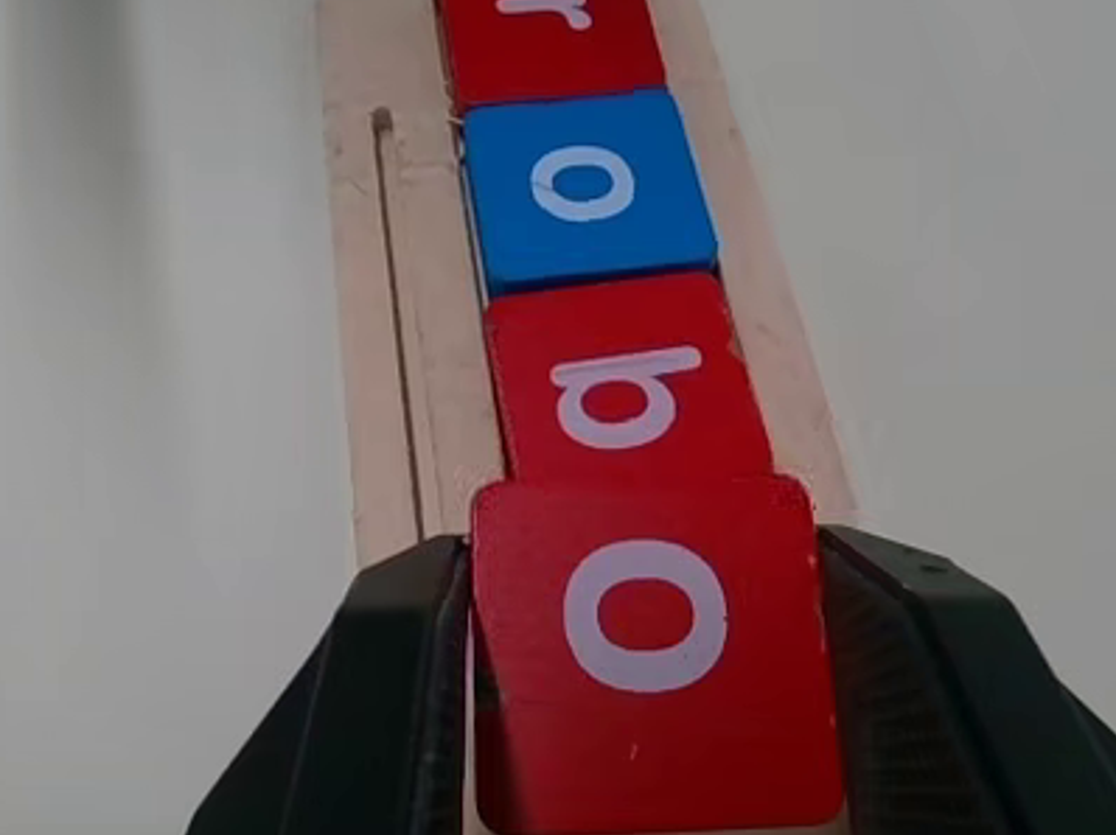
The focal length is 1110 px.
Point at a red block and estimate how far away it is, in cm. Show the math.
Position in the image: (646, 617)
Endpoints: (480, 660), (825, 652)
Apparent size = sqrt((825 - 480)^2 + (660 - 652)^2) = 345 px
Physical size: about 2.8 cm
Distance from the camera = focal length * physical size / apparent size = 1110 * 2.8 / 345 = 9.0 cm
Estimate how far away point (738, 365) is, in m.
0.12
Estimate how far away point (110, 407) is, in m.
0.14
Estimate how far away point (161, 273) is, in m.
0.15
